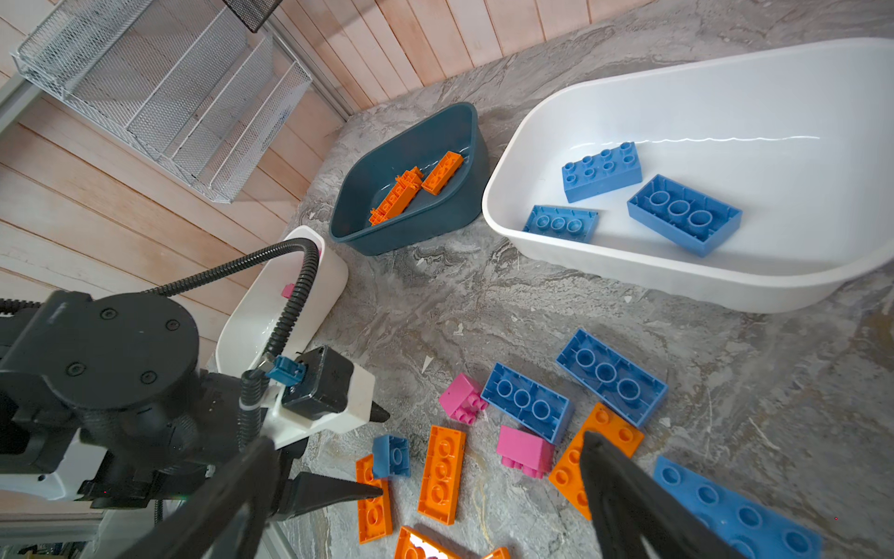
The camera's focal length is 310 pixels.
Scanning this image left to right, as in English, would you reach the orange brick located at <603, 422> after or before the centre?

after

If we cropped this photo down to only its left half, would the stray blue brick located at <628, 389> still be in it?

no

